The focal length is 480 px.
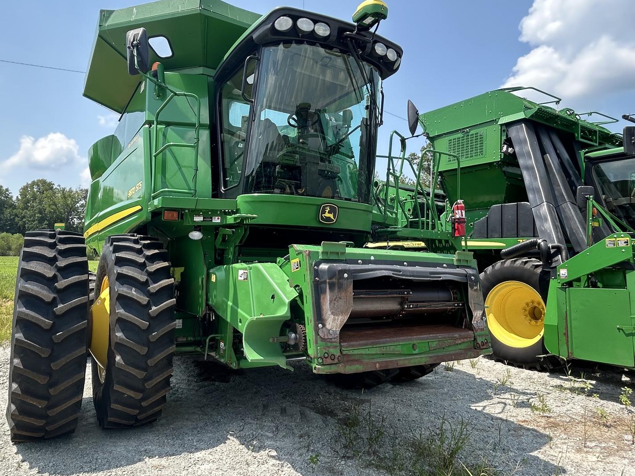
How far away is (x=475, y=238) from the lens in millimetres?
7580

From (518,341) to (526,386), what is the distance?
108 centimetres

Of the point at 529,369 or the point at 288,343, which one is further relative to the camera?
the point at 529,369

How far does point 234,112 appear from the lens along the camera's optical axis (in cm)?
423

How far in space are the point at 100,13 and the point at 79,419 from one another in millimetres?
3935

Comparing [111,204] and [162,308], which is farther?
[111,204]

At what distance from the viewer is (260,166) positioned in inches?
150

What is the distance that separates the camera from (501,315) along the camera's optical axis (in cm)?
664

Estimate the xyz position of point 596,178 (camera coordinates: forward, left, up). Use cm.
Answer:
(712, -393, 85)

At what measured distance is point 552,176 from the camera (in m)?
6.96

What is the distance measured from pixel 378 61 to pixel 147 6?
7.53 feet

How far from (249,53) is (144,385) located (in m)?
2.74

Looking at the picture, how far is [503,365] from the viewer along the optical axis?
6.40 metres

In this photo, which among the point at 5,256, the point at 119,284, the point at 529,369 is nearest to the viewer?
the point at 119,284

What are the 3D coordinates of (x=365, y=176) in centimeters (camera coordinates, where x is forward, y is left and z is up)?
(443, -43, 57)

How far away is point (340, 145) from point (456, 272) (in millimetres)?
1513

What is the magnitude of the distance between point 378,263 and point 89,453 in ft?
7.47

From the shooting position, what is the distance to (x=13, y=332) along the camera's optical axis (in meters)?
3.14

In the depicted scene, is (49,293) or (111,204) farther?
(111,204)

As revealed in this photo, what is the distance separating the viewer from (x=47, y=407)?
3.09 metres

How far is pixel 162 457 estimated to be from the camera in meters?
3.08

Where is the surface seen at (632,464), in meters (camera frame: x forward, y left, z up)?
(3.39, -2.08, -1.50)

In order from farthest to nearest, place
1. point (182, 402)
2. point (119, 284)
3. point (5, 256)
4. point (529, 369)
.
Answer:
1. point (5, 256)
2. point (529, 369)
3. point (182, 402)
4. point (119, 284)
